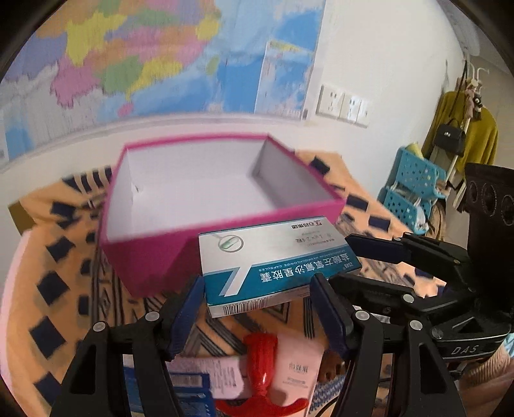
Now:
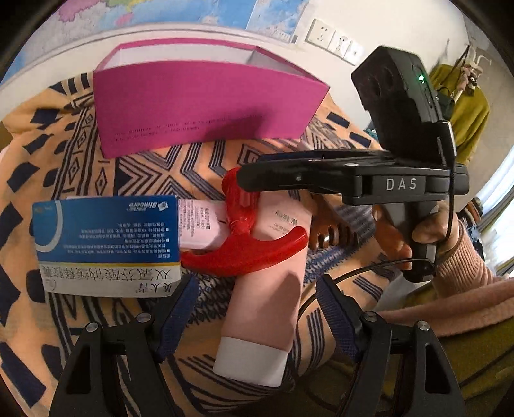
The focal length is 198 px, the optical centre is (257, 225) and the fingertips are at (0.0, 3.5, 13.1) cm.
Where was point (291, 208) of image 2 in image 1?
[303, 355]
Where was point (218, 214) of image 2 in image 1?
[242, 370]
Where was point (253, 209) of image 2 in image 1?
[270, 366]
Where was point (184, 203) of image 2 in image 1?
[213, 365]
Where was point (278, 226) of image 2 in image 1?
[291, 379]
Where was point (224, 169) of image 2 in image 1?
[246, 316]
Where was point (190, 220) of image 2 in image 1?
[219, 381]
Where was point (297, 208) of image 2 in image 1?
[309, 352]
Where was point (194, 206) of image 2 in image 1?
[222, 367]
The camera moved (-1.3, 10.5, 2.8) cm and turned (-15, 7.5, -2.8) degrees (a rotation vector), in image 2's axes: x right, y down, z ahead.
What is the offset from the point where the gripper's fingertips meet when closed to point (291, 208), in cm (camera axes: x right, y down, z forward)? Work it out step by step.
In image 1: (303, 355)
Lens distortion: too large to triangulate
Depth by eye ≈ 18.3 cm
Right of the camera = (x − centre x) × depth ÷ focal length = (291 − 257) × 18.3 ÷ 198 = 3.1 cm
Down from the camera = (y − centre y) × depth ÷ focal length = (208 − 225) × 18.3 ÷ 198 = -1.6 cm
Offset = (right, down, depth) − fingertips = (3.1, -1.6, 18.3) − (0.0, 3.5, 13.1) = (3.1, -5.1, 5.2) cm
Between the fingers? no
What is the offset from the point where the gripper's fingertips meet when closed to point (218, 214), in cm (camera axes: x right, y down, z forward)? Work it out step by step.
In image 1: (242, 370)
Lens distortion: too large to triangulate
Depth by eye ≈ 15.5 cm
Right of the camera = (x − centre x) × depth ÷ focal length = (218 − 257) × 15.5 ÷ 198 = -3.1 cm
Down from the camera = (y − centre y) × depth ÷ focal length = (214 − 225) × 15.5 ÷ 198 = -0.9 cm
Offset = (right, down, depth) − fingertips = (-3.1, -0.9, 15.5) − (0.0, 3.5, 13.1) = (-3.1, -4.4, 2.4) cm
Between the fingers? no
